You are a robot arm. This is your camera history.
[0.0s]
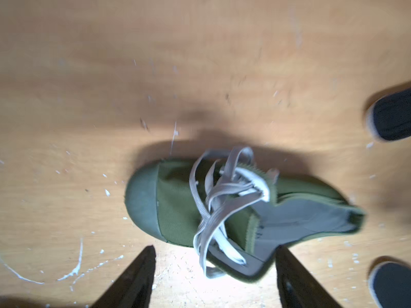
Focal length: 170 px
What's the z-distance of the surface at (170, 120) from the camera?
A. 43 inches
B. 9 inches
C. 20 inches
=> B
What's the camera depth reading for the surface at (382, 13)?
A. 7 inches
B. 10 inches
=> B
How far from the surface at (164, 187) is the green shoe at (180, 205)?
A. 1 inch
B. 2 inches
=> A
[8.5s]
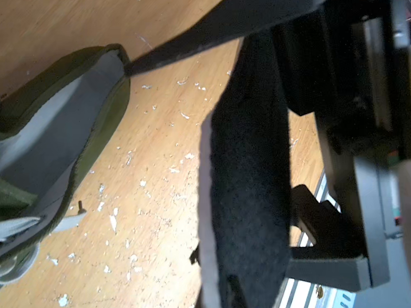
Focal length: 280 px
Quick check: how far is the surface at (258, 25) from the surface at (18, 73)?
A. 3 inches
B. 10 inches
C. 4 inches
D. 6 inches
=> B
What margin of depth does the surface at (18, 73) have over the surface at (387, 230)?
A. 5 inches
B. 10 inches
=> A
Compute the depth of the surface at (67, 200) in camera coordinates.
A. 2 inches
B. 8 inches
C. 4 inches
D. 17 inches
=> B
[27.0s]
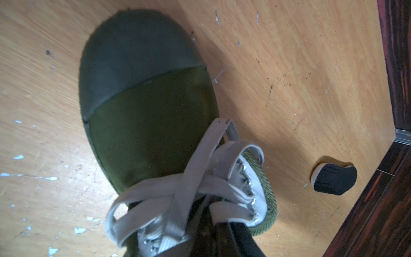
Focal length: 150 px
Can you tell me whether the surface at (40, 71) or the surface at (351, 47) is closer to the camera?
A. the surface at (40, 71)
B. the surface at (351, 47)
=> A
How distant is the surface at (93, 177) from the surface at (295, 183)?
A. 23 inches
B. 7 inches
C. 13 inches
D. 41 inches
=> C
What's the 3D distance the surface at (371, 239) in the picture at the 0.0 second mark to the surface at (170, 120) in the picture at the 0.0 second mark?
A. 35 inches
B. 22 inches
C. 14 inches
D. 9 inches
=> C
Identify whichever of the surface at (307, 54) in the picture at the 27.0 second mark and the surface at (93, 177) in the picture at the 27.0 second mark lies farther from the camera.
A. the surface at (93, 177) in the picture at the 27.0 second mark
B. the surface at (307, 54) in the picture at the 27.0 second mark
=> B
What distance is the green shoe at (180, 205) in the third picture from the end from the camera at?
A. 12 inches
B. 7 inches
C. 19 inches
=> B
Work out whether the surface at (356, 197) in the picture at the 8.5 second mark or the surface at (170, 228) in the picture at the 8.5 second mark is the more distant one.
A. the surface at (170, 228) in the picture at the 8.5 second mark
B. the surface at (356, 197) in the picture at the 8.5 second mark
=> A
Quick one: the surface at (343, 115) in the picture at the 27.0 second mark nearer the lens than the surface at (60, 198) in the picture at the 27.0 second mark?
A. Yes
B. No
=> B
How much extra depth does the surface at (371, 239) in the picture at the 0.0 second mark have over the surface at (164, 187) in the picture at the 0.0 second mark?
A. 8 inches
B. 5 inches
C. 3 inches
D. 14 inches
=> C
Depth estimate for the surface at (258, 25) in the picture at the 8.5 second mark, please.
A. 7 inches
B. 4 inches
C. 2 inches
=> B
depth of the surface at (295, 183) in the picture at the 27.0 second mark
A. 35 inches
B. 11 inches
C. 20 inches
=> B
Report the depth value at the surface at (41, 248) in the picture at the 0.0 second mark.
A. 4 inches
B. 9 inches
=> B
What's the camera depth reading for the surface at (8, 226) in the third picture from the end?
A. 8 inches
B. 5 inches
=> A
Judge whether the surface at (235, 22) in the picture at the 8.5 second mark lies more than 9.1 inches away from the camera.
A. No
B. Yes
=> A
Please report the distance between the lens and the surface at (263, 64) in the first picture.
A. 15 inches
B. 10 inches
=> B
